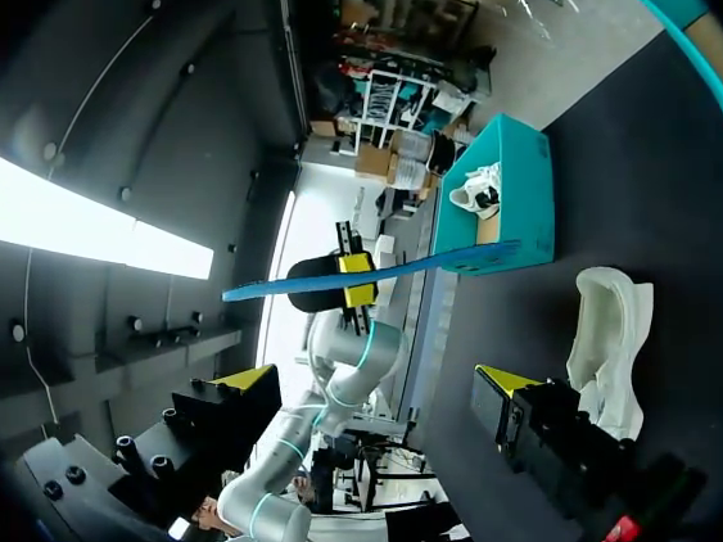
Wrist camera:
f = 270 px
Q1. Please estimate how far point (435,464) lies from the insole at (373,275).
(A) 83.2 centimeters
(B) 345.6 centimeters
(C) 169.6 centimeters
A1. A

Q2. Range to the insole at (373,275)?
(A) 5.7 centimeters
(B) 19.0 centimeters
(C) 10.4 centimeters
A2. B

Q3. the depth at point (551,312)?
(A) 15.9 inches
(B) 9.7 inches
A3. A

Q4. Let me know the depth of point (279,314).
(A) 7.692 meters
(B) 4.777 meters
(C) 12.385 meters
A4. B

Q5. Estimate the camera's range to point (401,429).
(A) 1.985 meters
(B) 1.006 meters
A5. A

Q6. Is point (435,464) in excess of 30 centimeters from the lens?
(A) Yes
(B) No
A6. A

